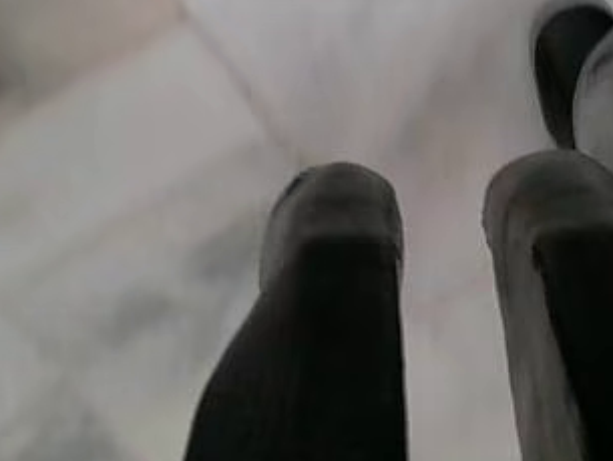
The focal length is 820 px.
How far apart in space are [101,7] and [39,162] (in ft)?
0.449

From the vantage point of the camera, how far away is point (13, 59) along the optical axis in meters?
0.669

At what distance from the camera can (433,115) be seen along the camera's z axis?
1.984 feet

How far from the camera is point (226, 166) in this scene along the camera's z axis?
64.9cm

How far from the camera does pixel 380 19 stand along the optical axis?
598mm

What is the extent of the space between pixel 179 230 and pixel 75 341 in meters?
0.135

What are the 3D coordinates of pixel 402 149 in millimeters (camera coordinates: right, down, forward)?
(74, -61, 615)

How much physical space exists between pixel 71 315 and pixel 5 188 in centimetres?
11.8

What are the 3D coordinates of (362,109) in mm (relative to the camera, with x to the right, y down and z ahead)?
(43, -92, 615)

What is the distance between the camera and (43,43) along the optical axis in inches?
25.99

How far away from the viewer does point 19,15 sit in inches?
25.98

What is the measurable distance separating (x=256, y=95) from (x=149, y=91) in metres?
0.086

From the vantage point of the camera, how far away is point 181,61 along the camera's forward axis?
0.639 meters

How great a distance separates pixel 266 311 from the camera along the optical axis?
0.248 ft

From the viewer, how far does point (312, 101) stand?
623mm

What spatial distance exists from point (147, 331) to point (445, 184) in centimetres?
27.2

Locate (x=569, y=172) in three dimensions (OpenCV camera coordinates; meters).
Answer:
(0.028, -0.006, 0.086)

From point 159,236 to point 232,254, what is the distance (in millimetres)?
61
